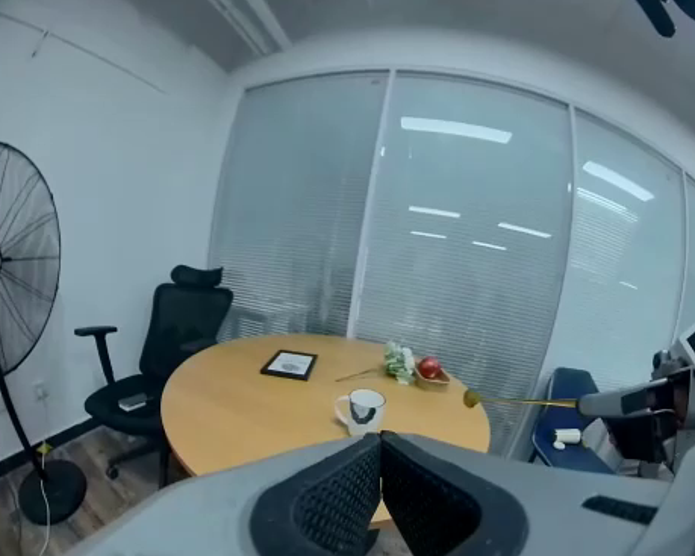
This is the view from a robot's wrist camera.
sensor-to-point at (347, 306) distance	123.4 centimetres
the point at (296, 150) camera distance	135.9 centimetres
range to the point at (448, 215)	108.3 centimetres
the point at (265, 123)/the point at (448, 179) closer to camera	the point at (448, 179)
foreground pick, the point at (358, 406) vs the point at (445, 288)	the point at (358, 406)
